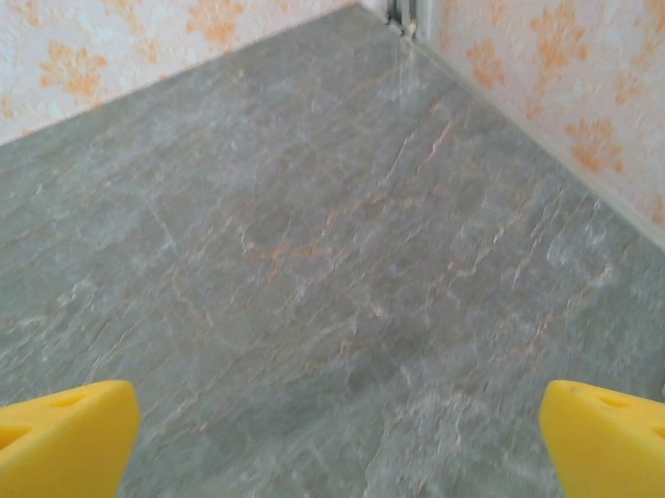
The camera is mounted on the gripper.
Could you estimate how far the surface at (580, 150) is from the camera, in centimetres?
Roughly 33.8 cm.
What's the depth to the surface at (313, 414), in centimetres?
The camera is 22.0 cm from the surface at (313, 414).
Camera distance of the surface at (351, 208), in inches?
11.5 in from the camera.
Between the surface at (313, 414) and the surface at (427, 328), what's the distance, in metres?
Straight line: 0.080 m.
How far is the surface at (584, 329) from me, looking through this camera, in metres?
About 0.224 m.
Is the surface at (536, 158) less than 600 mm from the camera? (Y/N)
Y
